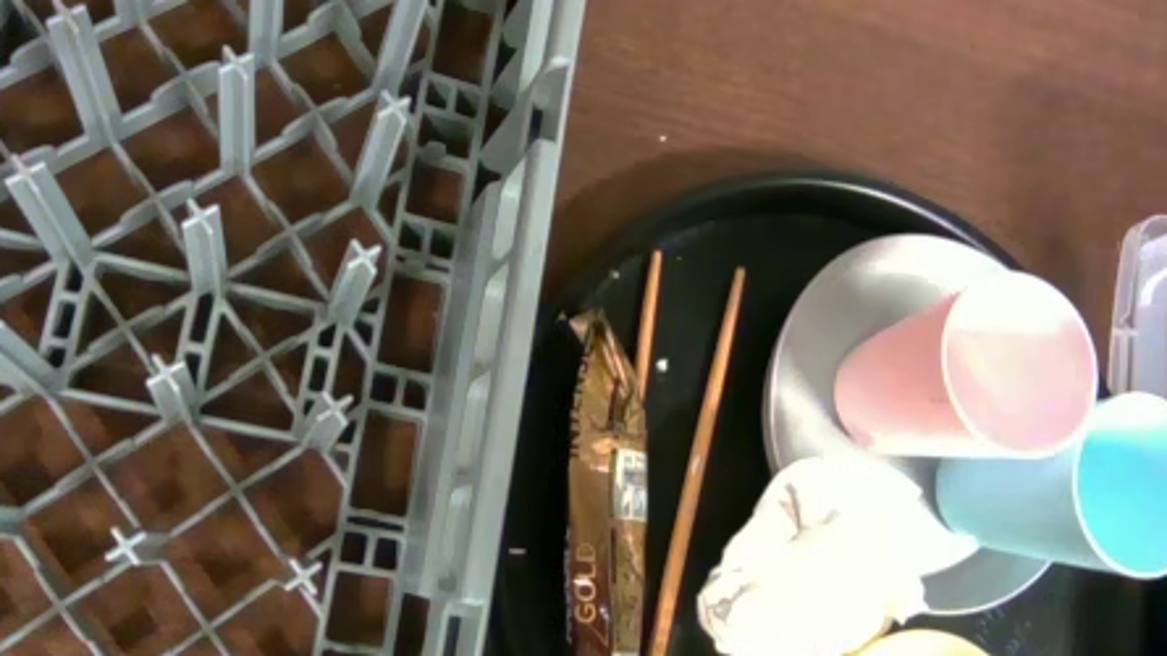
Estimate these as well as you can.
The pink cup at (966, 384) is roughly 0.068 meters across.
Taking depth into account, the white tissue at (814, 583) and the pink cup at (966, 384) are 0.100 meters apart.
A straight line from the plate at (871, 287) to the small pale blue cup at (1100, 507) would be 0.139 meters long.
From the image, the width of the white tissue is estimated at 0.108 meters.
